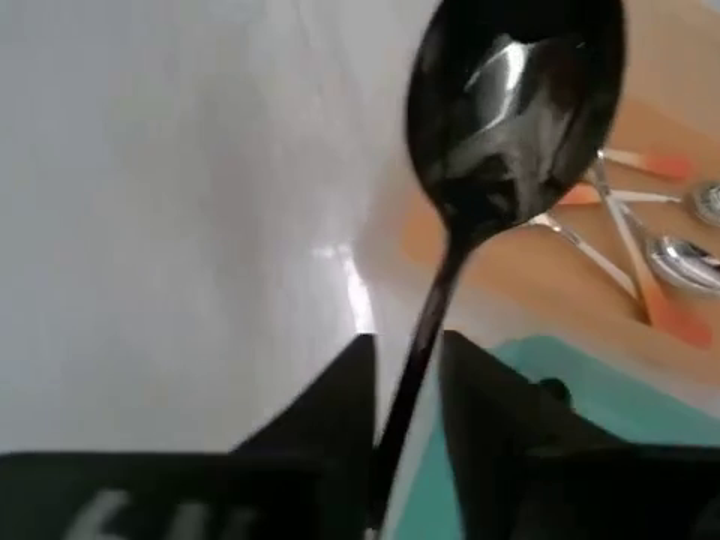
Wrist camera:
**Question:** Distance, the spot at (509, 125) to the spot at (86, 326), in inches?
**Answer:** Looks like 8.6 in.

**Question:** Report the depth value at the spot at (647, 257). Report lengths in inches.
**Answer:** Approximately 12.1 in.

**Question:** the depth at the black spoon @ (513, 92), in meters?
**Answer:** The black spoon @ (513, 92) sits about 0.094 m away.

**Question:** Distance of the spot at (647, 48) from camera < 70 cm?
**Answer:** Yes

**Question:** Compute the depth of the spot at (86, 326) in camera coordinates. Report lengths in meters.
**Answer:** Looks like 0.232 m.

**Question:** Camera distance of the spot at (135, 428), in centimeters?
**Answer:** The camera is 23.0 cm from the spot at (135, 428).

